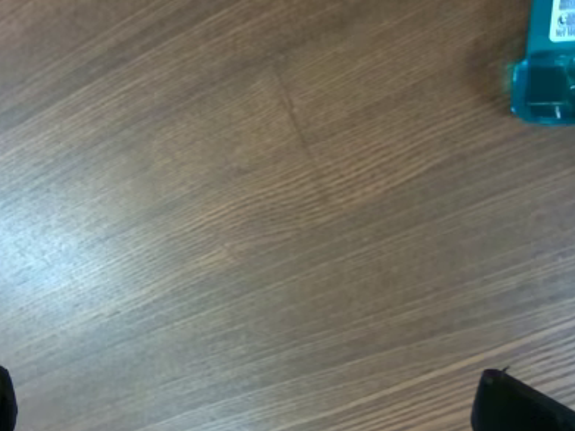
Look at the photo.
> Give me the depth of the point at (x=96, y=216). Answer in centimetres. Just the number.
32.2
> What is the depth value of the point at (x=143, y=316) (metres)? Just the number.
0.328
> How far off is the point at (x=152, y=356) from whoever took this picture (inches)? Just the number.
13.1
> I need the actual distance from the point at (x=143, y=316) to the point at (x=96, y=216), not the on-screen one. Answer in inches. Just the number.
3.1
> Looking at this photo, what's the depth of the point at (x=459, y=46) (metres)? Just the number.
0.293
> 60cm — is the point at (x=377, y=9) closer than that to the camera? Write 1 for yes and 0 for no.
1
